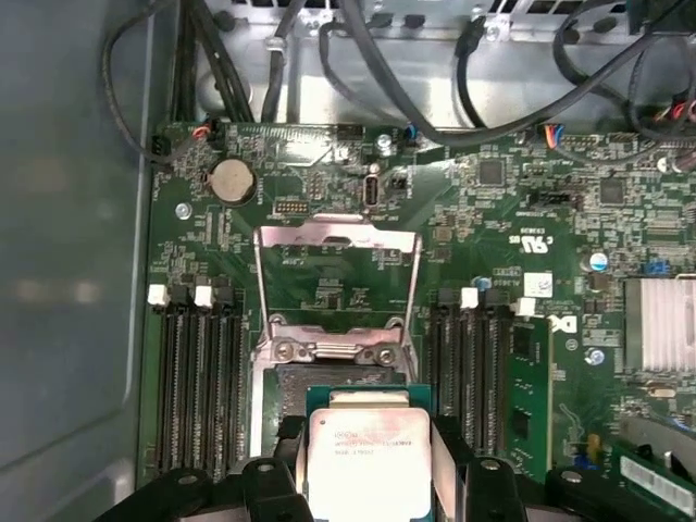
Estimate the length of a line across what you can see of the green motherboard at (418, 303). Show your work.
Real size ~ 21.8 cm
Edge pixels: (150, 303), (626, 303)
Apparent size = 626 - 150 = 476 px
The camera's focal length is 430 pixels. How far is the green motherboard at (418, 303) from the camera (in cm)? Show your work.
Distance from the camera = focal length * real size / apparent size = 430 * 21.8 / 476 = 19.7 cm
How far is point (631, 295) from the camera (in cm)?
19.6
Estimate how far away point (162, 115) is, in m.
0.213
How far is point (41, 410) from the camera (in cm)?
14.0
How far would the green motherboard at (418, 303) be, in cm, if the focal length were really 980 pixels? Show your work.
Distance from the camera = focal length * real size / apparent size = 980 * 21.8 / 476 = 44.9 cm
